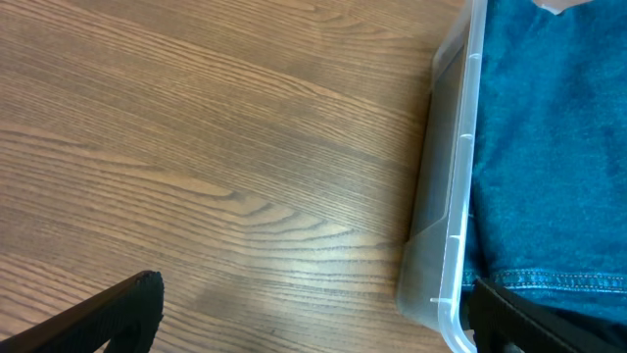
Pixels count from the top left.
1. Are the camera and the surface at 224,279 separated by more than 7 inches? (yes/no)
yes
2. What distance is the surface at 58,190 from the camera at? No need to be exact. Reply in plain English.
12 inches from the camera.
3. I want to know how far the surface at 136,236 is from the camera. No need to be exact. Reply in plain English.
Roughly 12 inches.
4. Is the surface at 492,304 nearer the camera than the surface at 260,83 is? (yes/no)
yes
5. Give the depth of the surface at 500,105 relative to the camera. No need to be exact. Reply in plain English.
11 inches or so.
